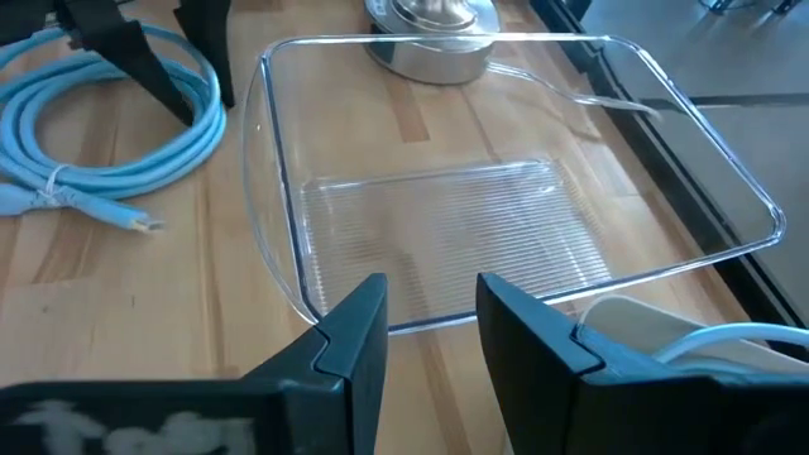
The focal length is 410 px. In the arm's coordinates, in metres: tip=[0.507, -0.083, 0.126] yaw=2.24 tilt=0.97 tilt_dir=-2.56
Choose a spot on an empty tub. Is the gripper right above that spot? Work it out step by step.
Empty tub: pixel (507, 201)
Spot straight below the gripper: (389, 403)
Gap right in the image ≈ 0.084 m
Gap up in the image ≈ 0.142 m
Image right, in the arm's axes = (cos(yaw), sin(yaw)) = (cos(2.24), sin(2.24)) = (-0.620, 0.784)
Image up, in the arm's axes = (-sin(yaw), cos(yaw)) = (-0.784, -0.620)
Move = gap right × image right + gap up × image up = 0.084 × (-0.620, 0.784) + 0.142 × (-0.784, -0.620) = (-0.163, -0.022) m
Target = tip + move = (0.507, -0.083) + (-0.163, -0.022) = (0.344, -0.105) m
Distance to move = √((-0.163)² + (-0.022)²) = 0.164 m
Lined up (within 0.02 m)? 0.164 ≥ 0.02, so no
